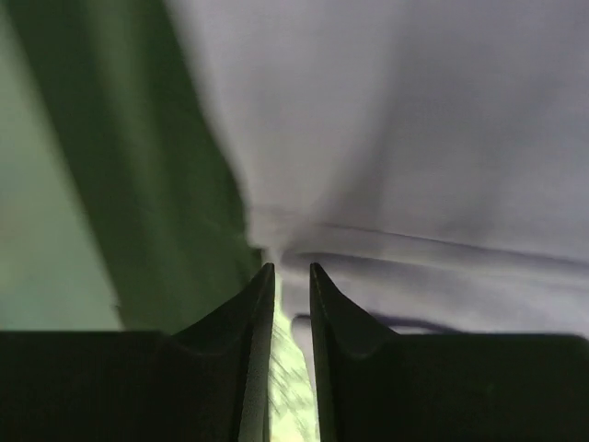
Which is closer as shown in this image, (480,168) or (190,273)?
(480,168)

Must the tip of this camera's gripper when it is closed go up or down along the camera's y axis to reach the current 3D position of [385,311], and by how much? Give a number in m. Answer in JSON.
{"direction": "down", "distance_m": 0.019}

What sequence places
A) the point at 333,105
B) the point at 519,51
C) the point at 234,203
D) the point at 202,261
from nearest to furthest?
1. the point at 519,51
2. the point at 333,105
3. the point at 234,203
4. the point at 202,261

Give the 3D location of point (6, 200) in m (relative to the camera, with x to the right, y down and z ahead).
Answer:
(-0.208, -0.018, 0.258)

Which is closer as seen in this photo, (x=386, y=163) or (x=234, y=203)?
(x=386, y=163)

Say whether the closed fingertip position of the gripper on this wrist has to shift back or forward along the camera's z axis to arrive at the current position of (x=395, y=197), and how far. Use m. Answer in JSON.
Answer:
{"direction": "back", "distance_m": 0.026}

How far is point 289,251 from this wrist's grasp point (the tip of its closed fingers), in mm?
10

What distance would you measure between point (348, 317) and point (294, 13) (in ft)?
0.278

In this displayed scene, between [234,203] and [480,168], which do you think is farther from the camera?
[234,203]

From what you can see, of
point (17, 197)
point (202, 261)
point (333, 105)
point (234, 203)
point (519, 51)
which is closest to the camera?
point (519, 51)

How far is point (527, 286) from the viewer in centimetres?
12.4

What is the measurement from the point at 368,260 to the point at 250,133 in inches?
2.63

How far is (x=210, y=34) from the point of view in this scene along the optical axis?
113mm

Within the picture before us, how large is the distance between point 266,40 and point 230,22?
0.041ft

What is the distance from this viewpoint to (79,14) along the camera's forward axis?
12.4 centimetres

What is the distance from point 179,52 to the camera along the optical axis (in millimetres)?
120

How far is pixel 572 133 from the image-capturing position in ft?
0.306

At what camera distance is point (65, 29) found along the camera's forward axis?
0.429 feet

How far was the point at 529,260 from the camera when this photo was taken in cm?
11.8

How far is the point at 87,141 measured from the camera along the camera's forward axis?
160 mm

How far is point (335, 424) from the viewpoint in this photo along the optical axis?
65 millimetres

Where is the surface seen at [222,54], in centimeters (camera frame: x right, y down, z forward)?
(-2.3, -5.5, 11.6)

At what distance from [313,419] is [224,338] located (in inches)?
8.09

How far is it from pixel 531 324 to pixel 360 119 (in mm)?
99

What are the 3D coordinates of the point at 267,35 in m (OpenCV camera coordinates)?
(-0.008, -0.057, 0.108)

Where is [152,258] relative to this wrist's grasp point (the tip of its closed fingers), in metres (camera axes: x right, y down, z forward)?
(-0.075, -0.001, 0.045)

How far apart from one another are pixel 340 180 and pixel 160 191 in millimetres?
81
